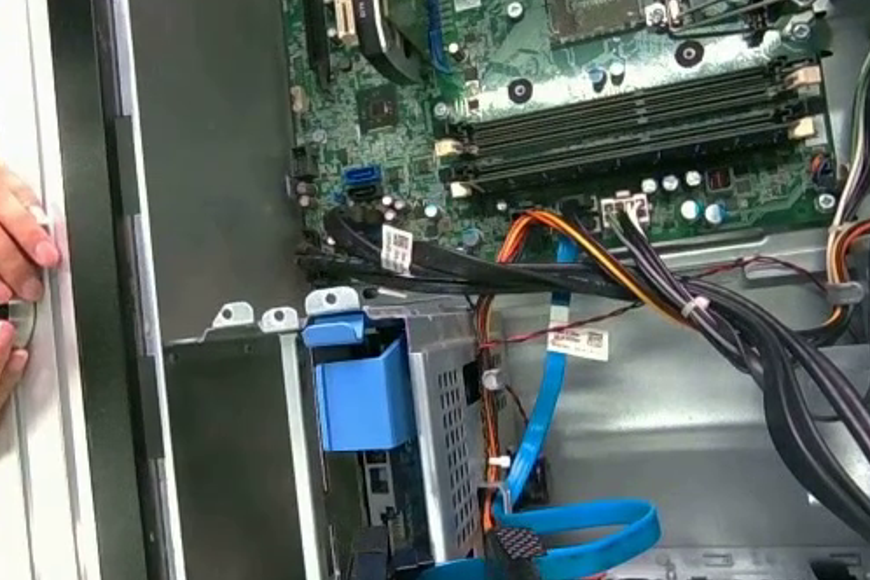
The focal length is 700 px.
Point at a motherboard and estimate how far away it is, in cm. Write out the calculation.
Pixel: (580, 39)
Edge pixels: (290, 65), (823, 32)
Span in the image = sqrt((823 - 290)**2 + (65 - 32)**2) = 534 px
Actual span ~ 25.0 cm
Distance = focal length * actual span / span in the image = 700 * 25.0 / 534 = 32.8 cm
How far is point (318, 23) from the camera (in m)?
0.359
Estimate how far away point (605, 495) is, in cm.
33.0
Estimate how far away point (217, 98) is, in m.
0.288
